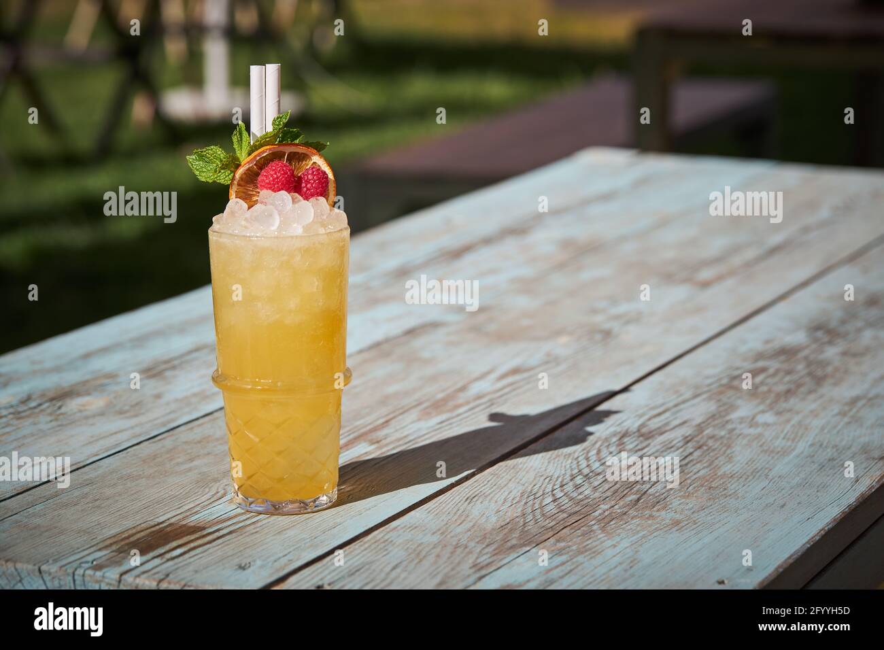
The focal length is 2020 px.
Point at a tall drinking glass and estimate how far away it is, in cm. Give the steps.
Location: (280, 364)
Opposite edges: (277, 234), (285, 513)
Apparent size = √((285 − 277)² + (513 − 234)²) = 279 px
Real size ≈ 16.1 cm
Distance = focal length × real size ÷ apparent size = 2020 × 16.1 ÷ 279 = 116.6 cm
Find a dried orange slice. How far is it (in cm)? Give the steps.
Location: (268, 156)
Opposite edges: (230, 180), (326, 160)
Apparent size = √((326 − 230)² + (180 − 160)²) = 98 px
Real size ≈ 5.6 cm
Distance = focal length × real size ÷ apparent size = 2020 × 5.6 ÷ 98 = 115.4 cm
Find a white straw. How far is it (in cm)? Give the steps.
Location: (256, 100)
Opposite edges: (253, 141), (256, 65)
Apparent size = √((256 − 253)² + (141 − 65)²) = 76 px
Real size ≈ 4.3 cm
Distance = focal length × real size ÷ apparent size = 2020 × 4.3 ÷ 76 = 114.3 cm
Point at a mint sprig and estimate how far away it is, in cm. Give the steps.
Location: (242, 149)
Opposite edges: (191, 169), (327, 143)
Apparent size = √((327 − 191)² + (169 − 143)²) = 138 px
Real size ≈ 8.0 cm
Distance = focal length × real size ÷ apparent size = 2020 × 8.0 ÷ 138 = 117.1 cm
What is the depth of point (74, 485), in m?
1.23
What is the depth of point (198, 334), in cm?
152.9
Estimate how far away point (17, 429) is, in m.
1.32
